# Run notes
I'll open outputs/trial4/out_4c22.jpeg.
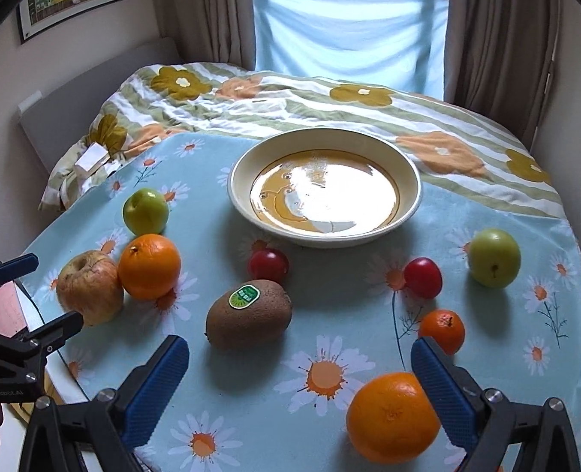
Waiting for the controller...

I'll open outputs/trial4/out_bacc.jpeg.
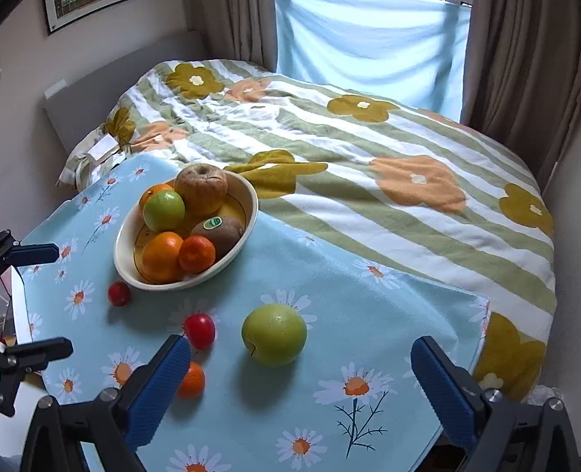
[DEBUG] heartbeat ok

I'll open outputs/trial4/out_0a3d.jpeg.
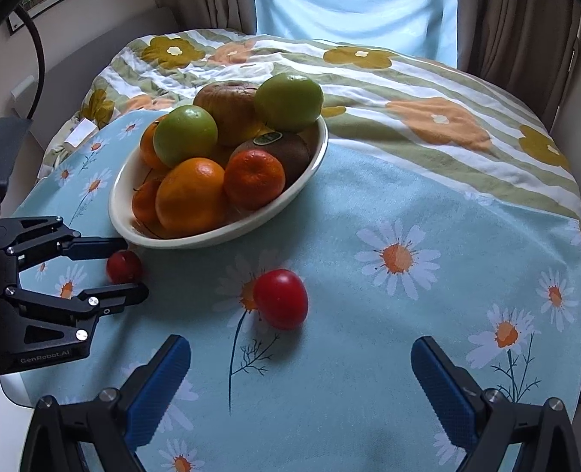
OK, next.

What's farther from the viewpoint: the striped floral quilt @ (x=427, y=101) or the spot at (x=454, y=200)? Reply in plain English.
The striped floral quilt @ (x=427, y=101) is more distant.

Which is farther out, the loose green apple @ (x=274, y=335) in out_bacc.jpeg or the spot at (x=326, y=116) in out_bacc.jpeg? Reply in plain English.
The spot at (x=326, y=116) in out_bacc.jpeg is more distant.

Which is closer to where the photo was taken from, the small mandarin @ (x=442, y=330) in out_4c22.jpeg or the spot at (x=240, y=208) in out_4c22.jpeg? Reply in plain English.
That's the small mandarin @ (x=442, y=330) in out_4c22.jpeg.

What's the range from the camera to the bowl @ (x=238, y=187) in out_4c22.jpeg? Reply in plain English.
The camera is 0.269 m from the bowl @ (x=238, y=187) in out_4c22.jpeg.

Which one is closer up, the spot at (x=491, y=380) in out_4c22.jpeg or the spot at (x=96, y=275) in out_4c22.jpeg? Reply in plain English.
Pretty sure it's the spot at (x=491, y=380) in out_4c22.jpeg.

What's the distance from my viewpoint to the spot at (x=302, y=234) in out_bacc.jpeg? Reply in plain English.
0.333 m or so.

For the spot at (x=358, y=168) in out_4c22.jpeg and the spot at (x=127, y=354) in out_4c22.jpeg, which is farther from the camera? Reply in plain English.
The spot at (x=358, y=168) in out_4c22.jpeg sits farther back.

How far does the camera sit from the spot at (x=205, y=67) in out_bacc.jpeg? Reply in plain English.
The spot at (x=205, y=67) in out_bacc.jpeg sits about 1.217 m away.

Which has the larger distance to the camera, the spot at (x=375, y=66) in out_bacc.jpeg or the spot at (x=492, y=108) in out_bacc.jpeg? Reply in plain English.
My answer is the spot at (x=375, y=66) in out_bacc.jpeg.

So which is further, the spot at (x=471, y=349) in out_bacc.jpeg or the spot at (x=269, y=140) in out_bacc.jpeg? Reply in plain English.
That's the spot at (x=269, y=140) in out_bacc.jpeg.

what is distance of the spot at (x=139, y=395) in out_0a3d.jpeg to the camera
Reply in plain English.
It's roughly 0.062 m from the lens.

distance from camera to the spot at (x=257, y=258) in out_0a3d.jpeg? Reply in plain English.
0.182 m or so.

